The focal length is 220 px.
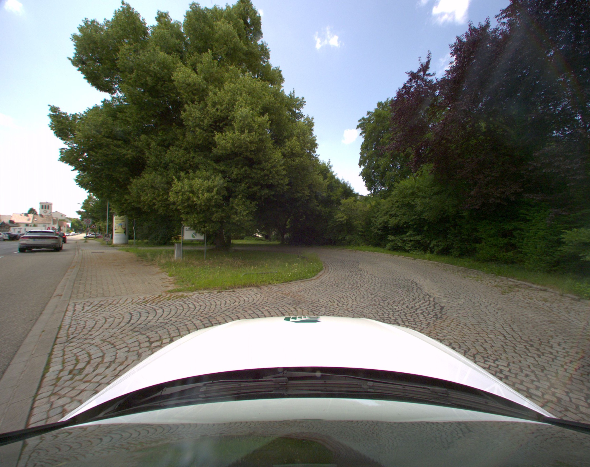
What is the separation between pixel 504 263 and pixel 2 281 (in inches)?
692

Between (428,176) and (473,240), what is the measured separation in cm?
432

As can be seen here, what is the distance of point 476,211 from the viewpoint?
9.76 meters

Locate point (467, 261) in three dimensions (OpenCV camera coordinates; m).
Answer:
(8.05, 1.39, 10.58)

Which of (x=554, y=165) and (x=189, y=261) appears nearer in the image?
(x=554, y=165)

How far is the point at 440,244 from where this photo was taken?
1297cm

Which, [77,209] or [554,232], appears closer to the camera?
[554,232]

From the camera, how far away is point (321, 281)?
714 cm

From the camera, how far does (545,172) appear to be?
6.87 m

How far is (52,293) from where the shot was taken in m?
5.29

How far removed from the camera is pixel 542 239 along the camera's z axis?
7.39m

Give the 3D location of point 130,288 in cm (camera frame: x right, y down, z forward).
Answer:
(-441, 145, 576)

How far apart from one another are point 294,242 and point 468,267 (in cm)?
1748

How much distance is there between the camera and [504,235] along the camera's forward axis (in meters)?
10.0

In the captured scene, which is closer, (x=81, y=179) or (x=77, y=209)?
(x=81, y=179)

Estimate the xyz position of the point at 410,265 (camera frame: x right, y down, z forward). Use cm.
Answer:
(535, 157, 1059)

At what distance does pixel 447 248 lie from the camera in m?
13.5

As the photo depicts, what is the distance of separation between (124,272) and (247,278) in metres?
4.46

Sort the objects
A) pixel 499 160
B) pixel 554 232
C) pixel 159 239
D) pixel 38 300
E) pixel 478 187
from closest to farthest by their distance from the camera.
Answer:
pixel 38 300, pixel 554 232, pixel 499 160, pixel 478 187, pixel 159 239

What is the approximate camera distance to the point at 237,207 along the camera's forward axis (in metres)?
9.85

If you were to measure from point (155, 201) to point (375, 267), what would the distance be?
411 inches

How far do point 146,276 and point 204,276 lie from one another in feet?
6.29

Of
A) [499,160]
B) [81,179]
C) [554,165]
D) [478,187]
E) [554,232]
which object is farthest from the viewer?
[81,179]
